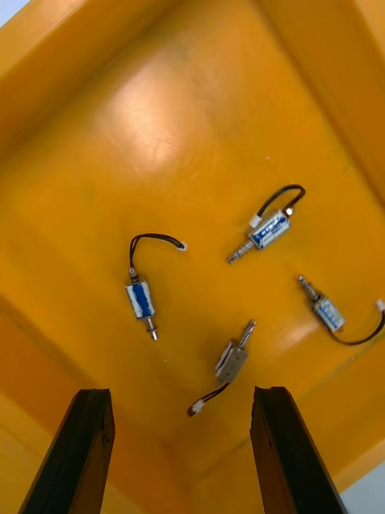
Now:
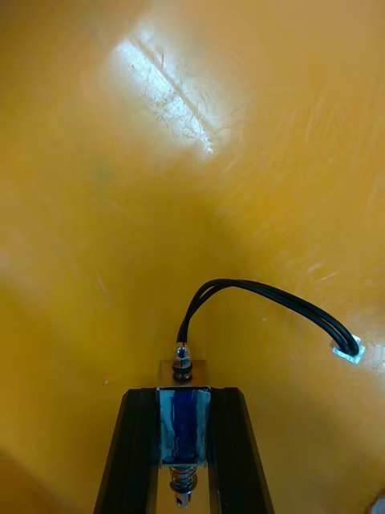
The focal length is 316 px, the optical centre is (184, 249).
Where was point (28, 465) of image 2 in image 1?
[49, 334]
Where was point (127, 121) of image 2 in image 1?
[103, 167]
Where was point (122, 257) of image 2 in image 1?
[100, 228]
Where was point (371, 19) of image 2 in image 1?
[208, 129]
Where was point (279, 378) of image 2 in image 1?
[174, 288]
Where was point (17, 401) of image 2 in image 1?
[45, 300]
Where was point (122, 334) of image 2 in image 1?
[99, 265]
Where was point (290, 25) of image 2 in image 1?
[174, 129]
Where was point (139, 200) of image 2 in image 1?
[108, 202]
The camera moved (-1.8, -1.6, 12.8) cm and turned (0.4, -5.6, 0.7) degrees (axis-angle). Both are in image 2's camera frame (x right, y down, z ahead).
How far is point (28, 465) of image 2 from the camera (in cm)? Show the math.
Same point in image 1: (49, 334)
Lens distortion: small
Without the rotation = (49, 334) rotated by (-0.4, 5.6, -0.7) degrees = (85, 335)
Shift in y = 335 - 465 = -130 px
Pixels from centre = 335 - 249 = 86 px
Depth = (focal length × move down - pixels from centre × move ahead) / shift = (316 × (-1.6) - 86 × 12.8) / (-130) = (-505.6 - 1100.8) / (-130) = -1606.4 / (-130) = 12.4 cm
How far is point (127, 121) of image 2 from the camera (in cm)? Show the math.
Same point in image 1: (103, 167)
Lens distortion: small
Without the rotation = (103, 167) rotated by (-0.4, 5.6, -0.7) degrees = (134, 172)
Shift in y = 172 - 121 = 51 px
Pixels from centre = 172 - 249 = -77 px
Depth = (focal length × move down - pixels from centre × move ahead) / shift = (316 × (-1.6) - (-77) × 12.8) / 51 = (-505.6 - (-985.6)) / 51 = 480 / 51 = 9.4 cm
